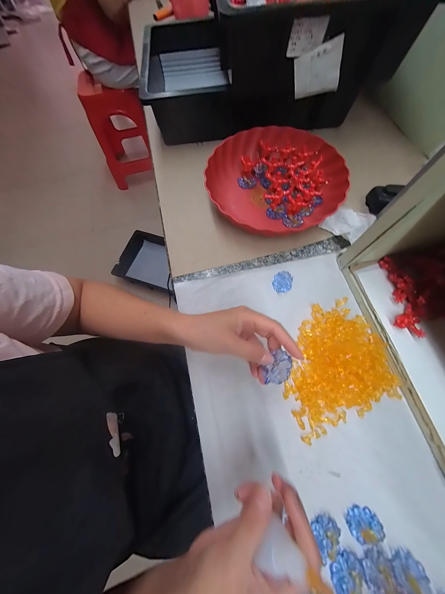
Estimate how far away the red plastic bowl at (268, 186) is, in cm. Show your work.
Endpoints: (204, 181), (350, 181)
Real size ≈ 27.0 cm
Size in the image = 350 - 204 = 146 px
Focal length ≈ 190 px
Depth = focal length · real size / size in the image = 190 · 27.0 / 146 = 35.1 cm
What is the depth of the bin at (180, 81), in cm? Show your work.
Endpoints: (186, 20), (186, 143)
Real size ≈ 27.8 cm
Size in the image = 143 - 20 = 123 px
Depth = focal length · real size / size in the image = 190 · 27.8 / 123 = 42.9 cm
